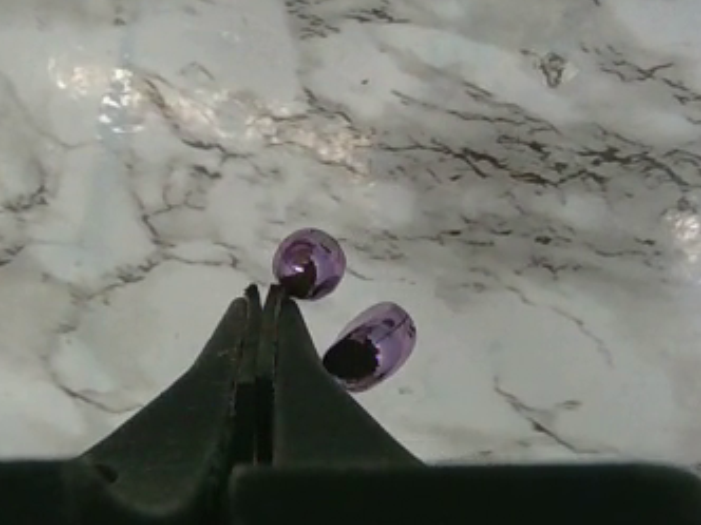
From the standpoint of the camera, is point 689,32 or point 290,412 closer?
point 290,412

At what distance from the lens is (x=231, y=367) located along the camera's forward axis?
0.11 metres

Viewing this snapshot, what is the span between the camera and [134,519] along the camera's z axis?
4.2cm

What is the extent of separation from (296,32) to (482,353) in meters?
0.09

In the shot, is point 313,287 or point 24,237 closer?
point 313,287

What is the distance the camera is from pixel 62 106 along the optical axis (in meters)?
0.20

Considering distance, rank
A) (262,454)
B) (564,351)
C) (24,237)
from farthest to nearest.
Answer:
(24,237), (564,351), (262,454)

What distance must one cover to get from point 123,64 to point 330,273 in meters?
0.09

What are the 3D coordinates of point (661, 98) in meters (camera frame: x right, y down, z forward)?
(0.063, -0.033, 0.169)

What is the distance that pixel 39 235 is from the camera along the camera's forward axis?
0.22 metres

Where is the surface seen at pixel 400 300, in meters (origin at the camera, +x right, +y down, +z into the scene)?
(0.012, 0.009, 0.202)

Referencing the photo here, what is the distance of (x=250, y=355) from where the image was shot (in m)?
0.12

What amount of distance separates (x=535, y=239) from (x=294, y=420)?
11.0cm

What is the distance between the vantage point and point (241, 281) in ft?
0.69

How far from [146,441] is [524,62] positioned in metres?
0.12

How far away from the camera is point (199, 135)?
7.77 inches

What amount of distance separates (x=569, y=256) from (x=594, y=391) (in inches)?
1.37

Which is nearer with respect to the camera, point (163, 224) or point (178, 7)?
point (178, 7)

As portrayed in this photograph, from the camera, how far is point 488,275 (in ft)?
0.64

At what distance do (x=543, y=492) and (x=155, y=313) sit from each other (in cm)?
19.7

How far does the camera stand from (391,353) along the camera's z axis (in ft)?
0.47

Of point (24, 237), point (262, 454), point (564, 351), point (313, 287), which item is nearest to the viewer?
point (262, 454)

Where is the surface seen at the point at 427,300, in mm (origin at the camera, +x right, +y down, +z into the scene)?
(18, 9, 201)
